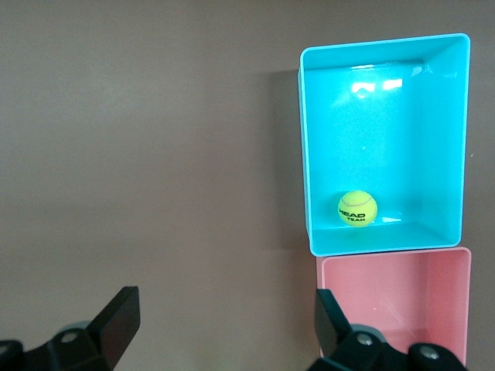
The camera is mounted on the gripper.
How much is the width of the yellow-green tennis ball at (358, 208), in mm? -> 65 millimetres
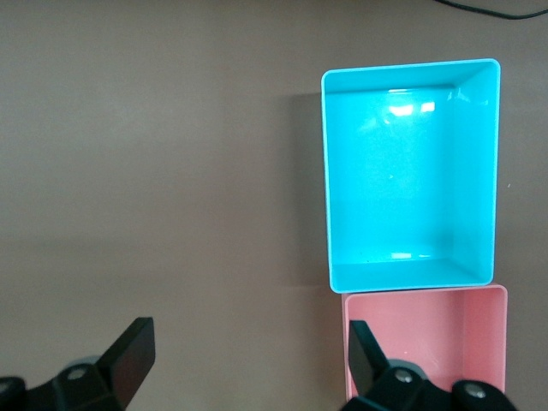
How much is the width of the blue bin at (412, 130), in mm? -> 250 millimetres
